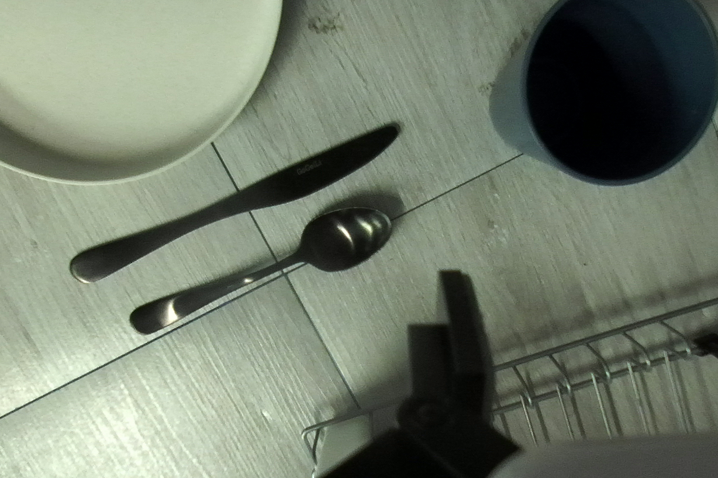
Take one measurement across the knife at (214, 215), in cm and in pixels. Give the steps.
True size ≈ 23.8 cm
Endpoints: (72, 274), (393, 141)
Size in the image = √((393 − 72)² + (274 − 141)²) = 347 px
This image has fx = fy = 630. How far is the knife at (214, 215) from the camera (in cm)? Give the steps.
Distance from the camera = focal length × true size ÷ size in the image = 630 × 23.8 ÷ 347 = 43.2 cm
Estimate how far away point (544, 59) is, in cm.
40.7
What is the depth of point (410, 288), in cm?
44.2
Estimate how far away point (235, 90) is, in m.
0.409
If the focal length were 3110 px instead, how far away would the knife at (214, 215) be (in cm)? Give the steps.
Distance from the camera = focal length × true size ÷ size in the image = 3110 × 23.8 ÷ 347 = 213.3 cm
